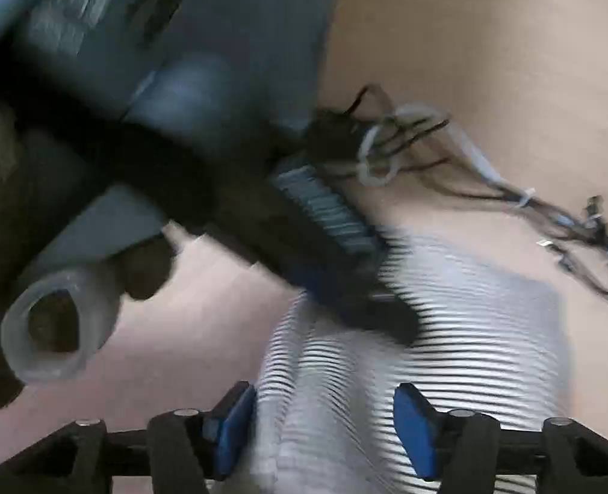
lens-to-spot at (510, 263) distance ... 37.5 centimeters
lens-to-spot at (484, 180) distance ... 44.5 centimeters
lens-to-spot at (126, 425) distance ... 21.7 centimeters
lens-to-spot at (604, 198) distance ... 41.4 centimeters
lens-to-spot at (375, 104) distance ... 48.9 centimeters
